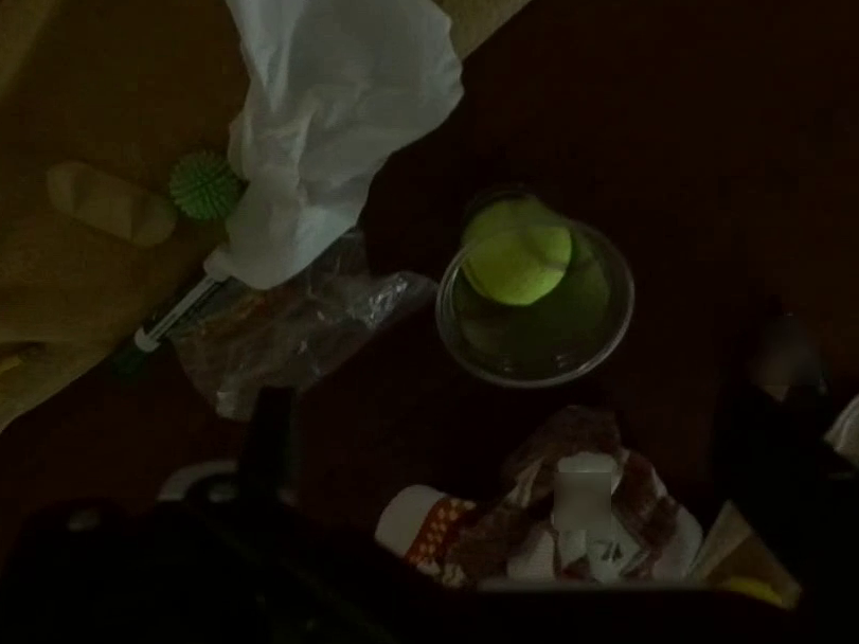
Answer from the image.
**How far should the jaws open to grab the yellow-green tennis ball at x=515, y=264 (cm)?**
I'd estimate 5.3 cm.

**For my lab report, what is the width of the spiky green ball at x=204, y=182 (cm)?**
Maybe 3.9 cm.

